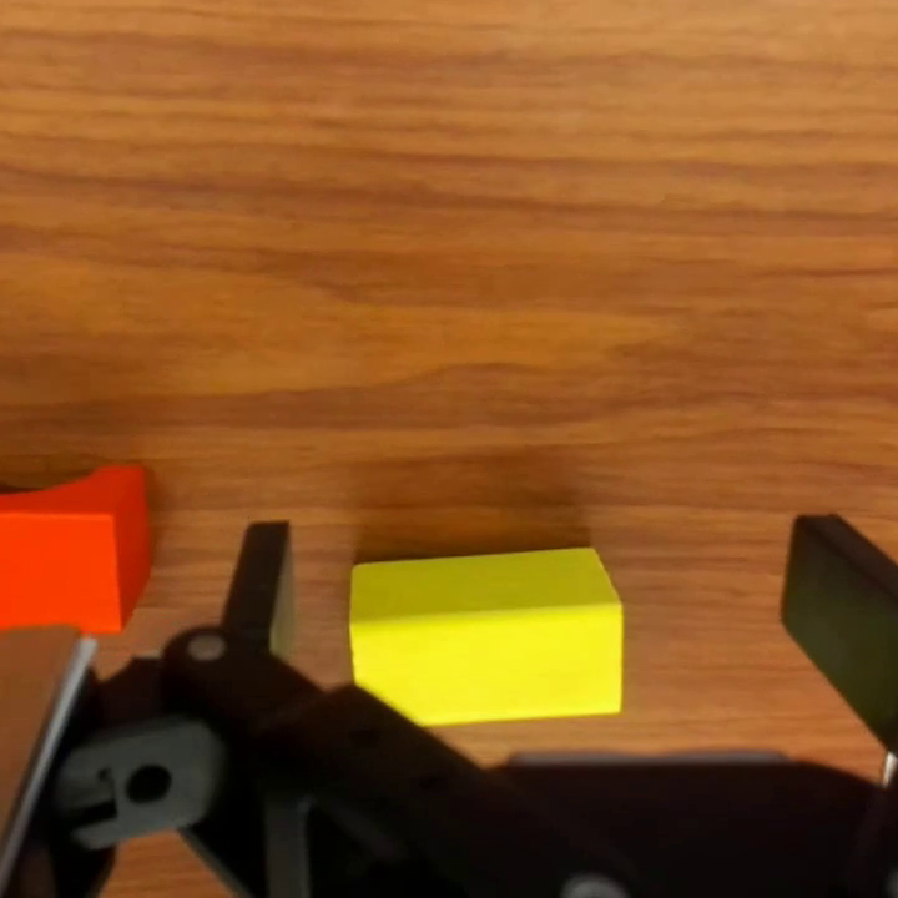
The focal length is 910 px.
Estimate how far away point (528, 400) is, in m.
0.214
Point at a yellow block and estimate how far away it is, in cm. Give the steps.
Pixel: (485, 631)
Opposite edges: (351, 648), (621, 628)
Size in pixels = sqrt((621 - 351)**2 + (648 - 628)**2) = 271 px
Real size ~ 5.9 cm
Distance from the camera = focal length * real size / size in pixels = 910 * 5.9 / 271 = 19.8 cm
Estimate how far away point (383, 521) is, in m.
0.225
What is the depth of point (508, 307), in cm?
20.7
